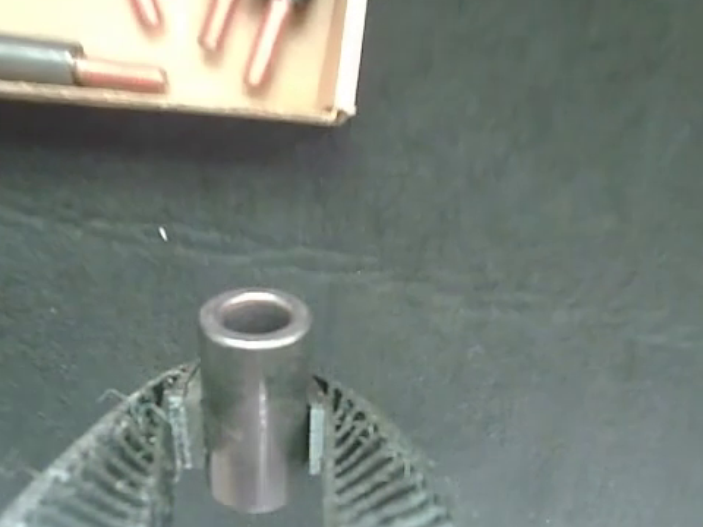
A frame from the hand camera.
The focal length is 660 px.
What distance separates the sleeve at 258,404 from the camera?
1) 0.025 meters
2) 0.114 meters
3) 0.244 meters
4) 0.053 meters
2
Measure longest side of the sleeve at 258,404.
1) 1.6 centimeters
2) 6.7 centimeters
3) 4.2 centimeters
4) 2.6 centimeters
3
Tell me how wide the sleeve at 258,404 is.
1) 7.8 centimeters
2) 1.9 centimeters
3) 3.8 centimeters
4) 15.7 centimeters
2
